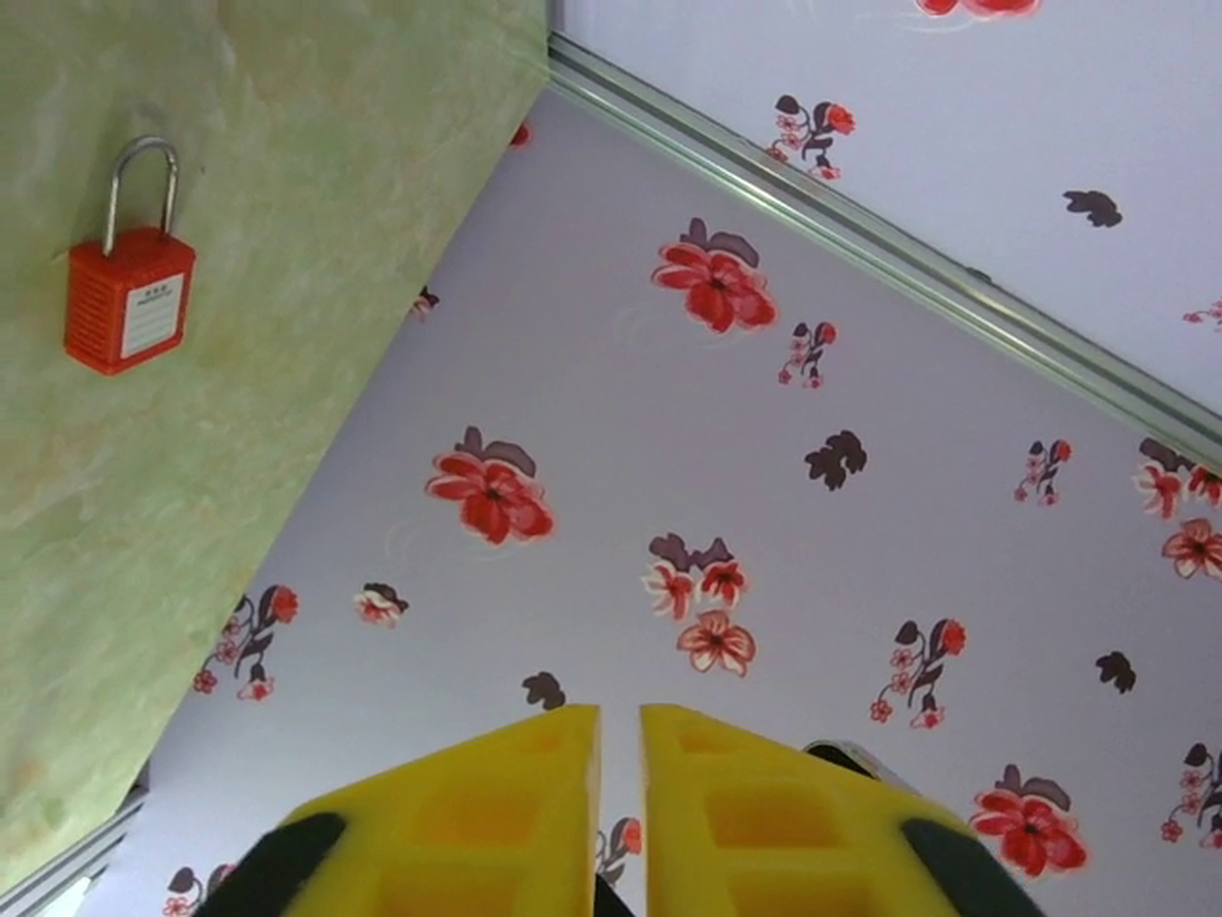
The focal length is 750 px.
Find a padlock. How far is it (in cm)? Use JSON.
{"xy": [128, 281], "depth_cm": 26.2}
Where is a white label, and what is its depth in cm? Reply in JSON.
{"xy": [149, 323], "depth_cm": 28.3}
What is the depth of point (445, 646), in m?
0.665
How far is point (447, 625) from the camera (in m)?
0.665
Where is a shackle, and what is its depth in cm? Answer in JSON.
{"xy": [138, 144], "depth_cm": 25.8}
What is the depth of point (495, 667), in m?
0.667
